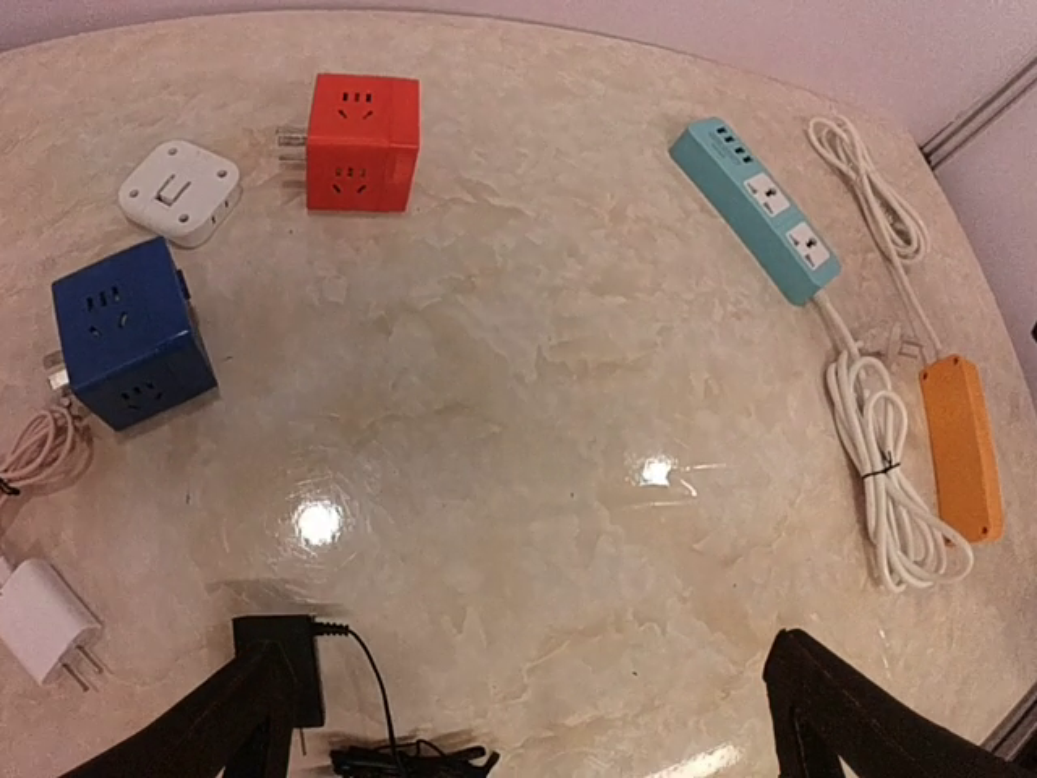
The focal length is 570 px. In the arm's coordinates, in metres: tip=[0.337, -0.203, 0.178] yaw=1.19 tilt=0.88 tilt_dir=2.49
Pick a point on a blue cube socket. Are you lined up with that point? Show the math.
Blue cube socket: pixel (138, 363)
Spot straight below the gripper: (414, 635)
Offset right in the picture ≈ -0.126 m
Offset up in the picture ≈ 0.098 m
Picture right, in the arm's axes = (cos(yaw), sin(yaw)) = (cos(1.19), sin(1.19)) = (0.372, 0.928)
Picture up, in the arm's axes = (-sin(yaw), cos(yaw)) = (-0.928, 0.372)
Move = offset right × picture right + offset up × picture up = -0.126 × (0.372, 0.928) + 0.098 × (-0.928, 0.372) = (-0.138, -0.080) m
Goal = tip + move = (0.337, -0.203) + (-0.138, -0.080) = (0.199, -0.283) m
Distance to move = √((-0.138)² + (-0.080)²) = 0.160 m
Lined up (within 0.02 m)? 0.160 ≥ 0.02, so no
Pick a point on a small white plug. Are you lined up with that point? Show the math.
Small white plug: pixel (49, 624)
Spot straight below the gripper: (414, 635)
Offset right in the picture ≈ -0.166 m
Offset up in the picture ≈ -0.013 m
Picture right, in the arm's axes = (cos(yaw), sin(yaw)) = (cos(1.19), sin(1.19)) = (0.372, 0.928)
Picture up, in the arm's axes = (-sin(yaw), cos(yaw)) = (-0.928, 0.372)
Move = offset right × picture right + offset up × picture up = -0.166 × (0.372, 0.928) + (-0.013) × (-0.928, 0.372) = (-0.050, -0.159) m
Goal = tip + move = (0.337, -0.203) + (-0.050, -0.159) = (0.287, -0.362) m
Distance to move = √((-0.050)² + (-0.159)²) = 0.167 m
Lined up (within 0.02 m)? 0.167 ≥ 0.02, so no
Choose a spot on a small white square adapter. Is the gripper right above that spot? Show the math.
Small white square adapter: pixel (182, 193)
Spot straight below the gripper: (414, 635)
Offset right in the picture ≈ -0.147 m
Offset up in the picture ≈ 0.217 m
Picture right, in the arm's axes = (cos(yaw), sin(yaw)) = (cos(1.19), sin(1.19)) = (0.372, 0.928)
Picture up, in the arm's axes = (-sin(yaw), cos(yaw)) = (-0.928, 0.372)
Move = offset right × picture right + offset up × picture up = -0.147 × (0.372, 0.928) + 0.217 × (-0.928, 0.372) = (-0.256, -0.056) m
Goal = tip + move = (0.337, -0.203) + (-0.256, -0.056) = (0.081, -0.259) m
Distance to move = √((-0.256)² + (-0.056)²) = 0.262 m
Lined up (within 0.02 m)? 0.262 ≥ 0.02, so no
